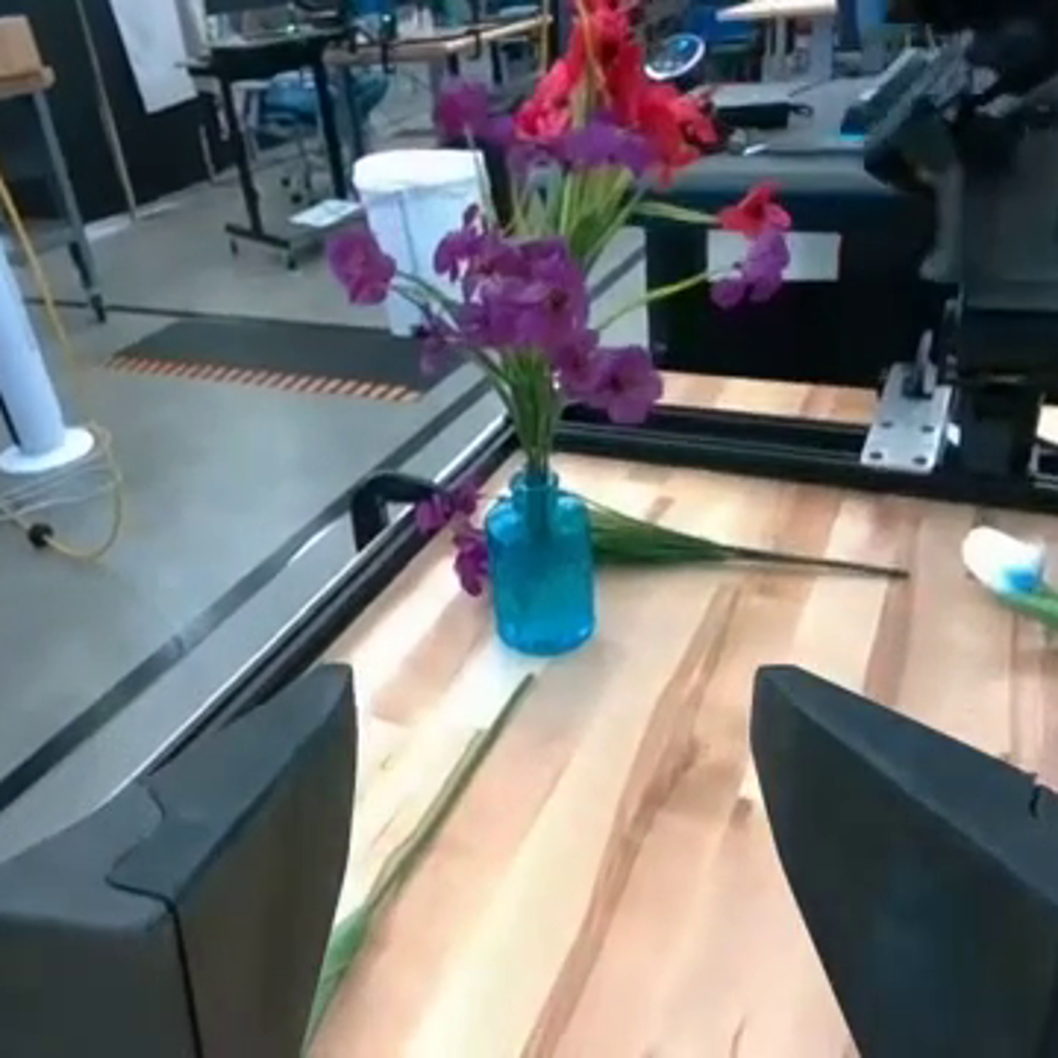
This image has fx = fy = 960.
**The blue vase at <539, 515> is how far from the camera in inches? Leave out the unit.**
21.9

**width of the blue vase at <539, 515> in inches? Leave out the unit.**
2.4

**Measure longest side of the blue vase at <539, 515>. (Unit: inches) Leave out the unit.**
4.5

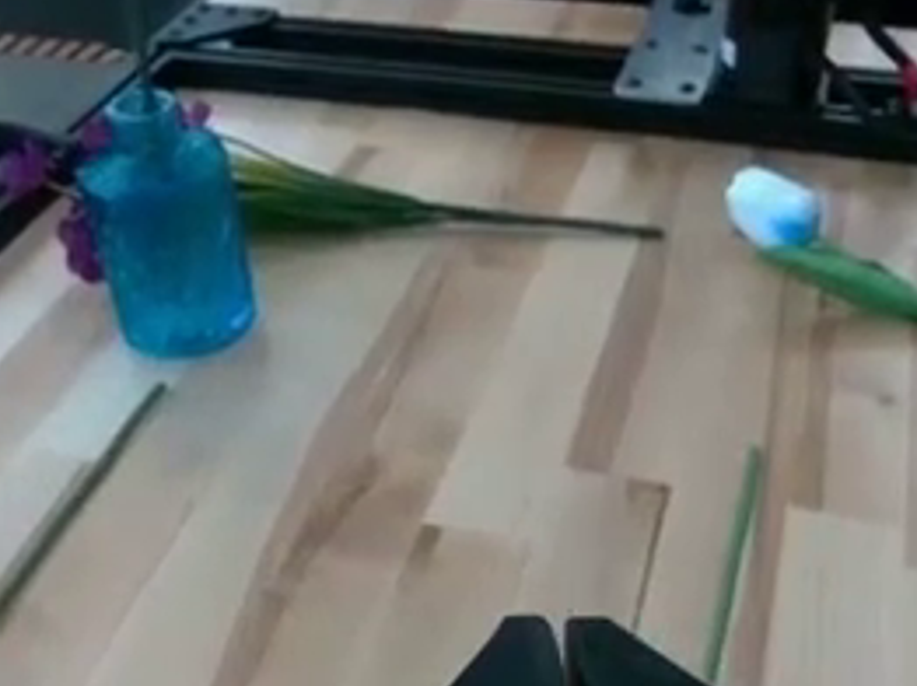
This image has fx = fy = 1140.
**The blue vase at <155, 187> is how far from the camera in inches? Leave out the unit.**
18.4

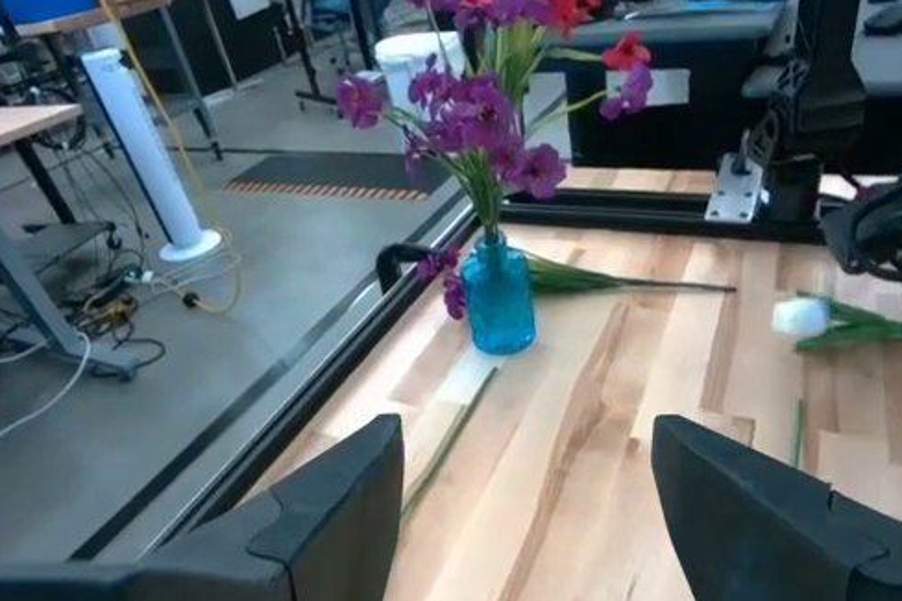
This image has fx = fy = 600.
**The blue vase at <494, 272> is how far from the camera in inches? Leave out the unit.**
21.1

